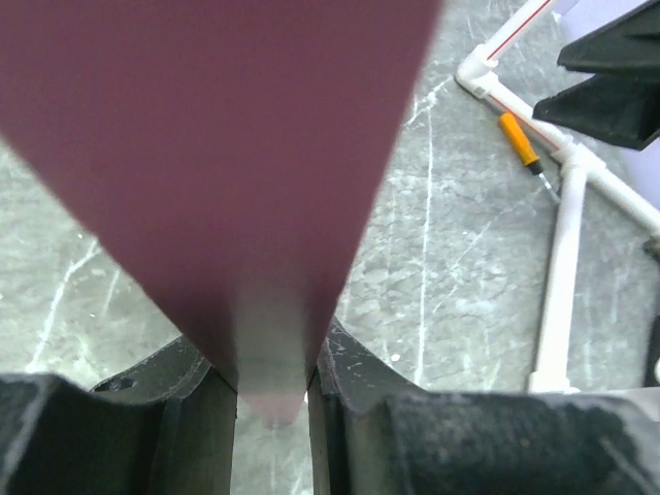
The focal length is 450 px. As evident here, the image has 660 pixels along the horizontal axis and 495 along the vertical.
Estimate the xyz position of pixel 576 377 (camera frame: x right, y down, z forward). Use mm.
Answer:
(254, 135, 477)

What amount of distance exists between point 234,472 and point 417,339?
0.625 ft

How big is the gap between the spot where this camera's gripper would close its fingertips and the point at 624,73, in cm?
26.5

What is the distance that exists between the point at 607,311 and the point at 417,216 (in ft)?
0.91

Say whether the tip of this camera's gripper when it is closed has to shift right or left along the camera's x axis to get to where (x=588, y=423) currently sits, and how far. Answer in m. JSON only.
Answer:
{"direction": "right", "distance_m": 0.037}

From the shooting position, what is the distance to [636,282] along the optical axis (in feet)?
1.97

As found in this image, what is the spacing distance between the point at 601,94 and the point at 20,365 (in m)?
0.45

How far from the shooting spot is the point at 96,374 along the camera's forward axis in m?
0.27

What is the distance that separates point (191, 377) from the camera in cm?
7.8

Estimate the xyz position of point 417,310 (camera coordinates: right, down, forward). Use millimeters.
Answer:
(78, 58, 411)

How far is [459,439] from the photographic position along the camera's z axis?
0.107 ft

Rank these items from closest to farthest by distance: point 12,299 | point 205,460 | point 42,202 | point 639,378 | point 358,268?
1. point 205,460
2. point 12,299
3. point 42,202
4. point 358,268
5. point 639,378

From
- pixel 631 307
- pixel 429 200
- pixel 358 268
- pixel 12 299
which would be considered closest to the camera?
pixel 12 299

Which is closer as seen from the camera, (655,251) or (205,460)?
(205,460)

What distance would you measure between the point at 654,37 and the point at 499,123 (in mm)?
323

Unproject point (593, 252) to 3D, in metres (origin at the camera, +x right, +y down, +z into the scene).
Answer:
(0.329, 0.006, 0.582)

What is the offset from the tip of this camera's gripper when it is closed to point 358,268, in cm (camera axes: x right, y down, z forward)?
(4.2, 0.0, 25.0)

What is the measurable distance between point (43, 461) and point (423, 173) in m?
0.48

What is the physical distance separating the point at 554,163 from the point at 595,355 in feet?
0.85

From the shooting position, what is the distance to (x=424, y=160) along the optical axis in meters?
0.50

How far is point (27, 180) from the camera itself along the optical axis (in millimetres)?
293

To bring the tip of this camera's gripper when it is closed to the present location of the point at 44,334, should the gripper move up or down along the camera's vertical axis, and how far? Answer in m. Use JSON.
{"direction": "down", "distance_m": 0.036}

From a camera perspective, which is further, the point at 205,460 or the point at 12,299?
the point at 12,299

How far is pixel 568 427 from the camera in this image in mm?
34

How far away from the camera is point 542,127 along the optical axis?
59.2 cm

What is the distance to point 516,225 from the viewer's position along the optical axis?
52.9 cm
